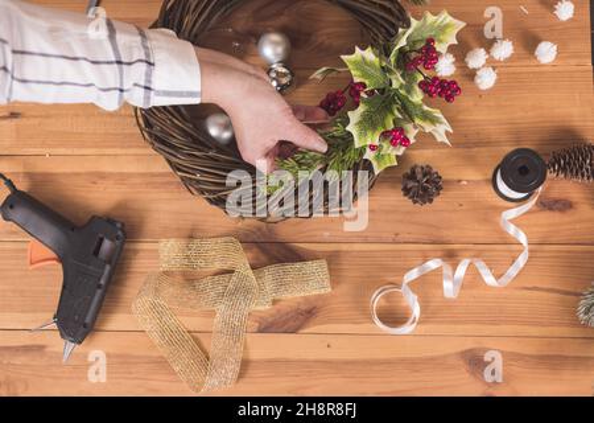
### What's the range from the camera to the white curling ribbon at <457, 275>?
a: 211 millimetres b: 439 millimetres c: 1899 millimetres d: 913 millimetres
d: 913 millimetres

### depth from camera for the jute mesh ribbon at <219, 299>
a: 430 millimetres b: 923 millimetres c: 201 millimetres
b: 923 millimetres

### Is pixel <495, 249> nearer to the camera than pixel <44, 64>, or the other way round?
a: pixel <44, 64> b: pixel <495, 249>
a: pixel <44, 64>

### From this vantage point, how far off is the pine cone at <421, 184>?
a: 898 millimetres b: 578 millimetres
a: 898 millimetres

